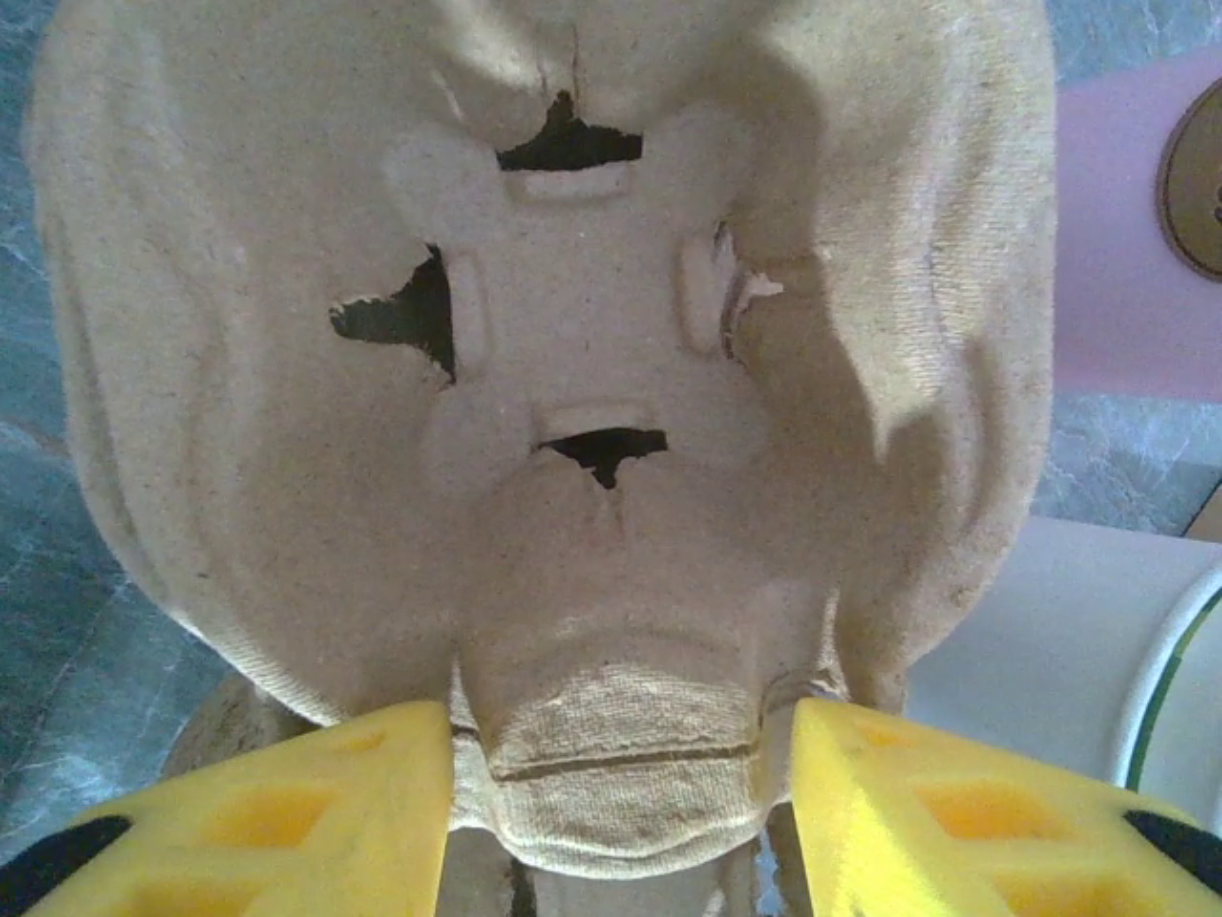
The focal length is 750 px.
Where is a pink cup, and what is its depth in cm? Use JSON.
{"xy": [1127, 251], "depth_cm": 20.0}
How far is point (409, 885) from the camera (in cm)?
7.6
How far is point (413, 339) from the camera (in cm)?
11.0
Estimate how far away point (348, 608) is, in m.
0.090
